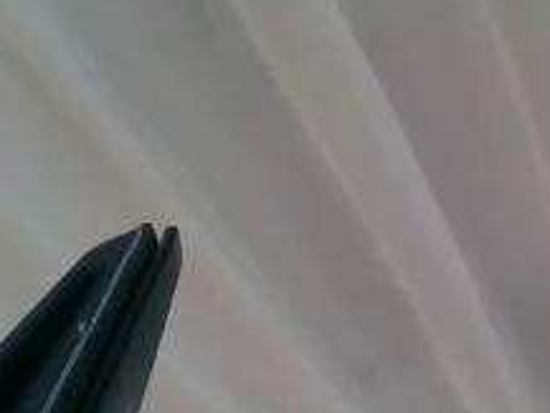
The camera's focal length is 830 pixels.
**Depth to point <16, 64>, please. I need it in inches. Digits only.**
30.3

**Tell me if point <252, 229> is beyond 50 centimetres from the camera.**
Yep.

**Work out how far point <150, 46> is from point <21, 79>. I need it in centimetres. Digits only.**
12.3

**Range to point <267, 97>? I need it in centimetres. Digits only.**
77.3

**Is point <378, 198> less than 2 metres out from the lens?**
Yep.

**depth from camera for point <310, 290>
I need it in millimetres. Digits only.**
937

